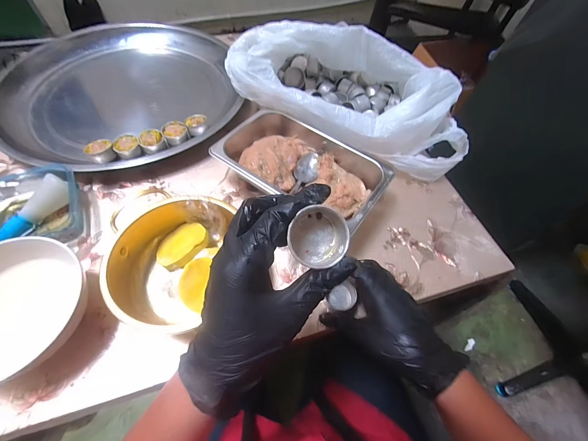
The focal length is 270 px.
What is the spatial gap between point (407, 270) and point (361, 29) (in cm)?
43.4

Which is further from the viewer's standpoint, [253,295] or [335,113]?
[335,113]

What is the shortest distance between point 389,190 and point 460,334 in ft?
3.231

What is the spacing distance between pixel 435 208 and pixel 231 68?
0.436 m

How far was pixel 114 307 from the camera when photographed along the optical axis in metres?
0.290

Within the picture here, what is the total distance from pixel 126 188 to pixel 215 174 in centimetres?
14.7

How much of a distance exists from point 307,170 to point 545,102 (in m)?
1.123

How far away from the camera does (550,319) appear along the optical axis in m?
1.084

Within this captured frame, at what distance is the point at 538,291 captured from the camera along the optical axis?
119.8cm

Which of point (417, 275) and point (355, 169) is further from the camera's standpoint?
point (355, 169)

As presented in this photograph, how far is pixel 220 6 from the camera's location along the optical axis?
81.32 inches

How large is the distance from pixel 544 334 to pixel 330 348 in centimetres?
113.1

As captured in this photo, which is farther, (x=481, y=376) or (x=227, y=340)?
(x=481, y=376)

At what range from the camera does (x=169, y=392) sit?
205 mm

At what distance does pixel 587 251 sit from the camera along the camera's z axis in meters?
1.267

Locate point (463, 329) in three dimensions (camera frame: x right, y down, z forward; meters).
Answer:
(0.712, 0.456, 1.139)

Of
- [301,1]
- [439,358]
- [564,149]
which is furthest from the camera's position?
[301,1]

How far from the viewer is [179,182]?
0.478m

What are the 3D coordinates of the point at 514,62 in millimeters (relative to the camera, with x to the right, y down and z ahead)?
(854, -612, 1052)

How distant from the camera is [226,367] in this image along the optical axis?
177 mm

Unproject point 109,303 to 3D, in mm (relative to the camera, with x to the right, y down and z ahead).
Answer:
(-200, 90, 294)

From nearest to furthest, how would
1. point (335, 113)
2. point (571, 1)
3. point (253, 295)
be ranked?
point (253, 295) < point (335, 113) < point (571, 1)

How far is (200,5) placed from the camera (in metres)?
2.055
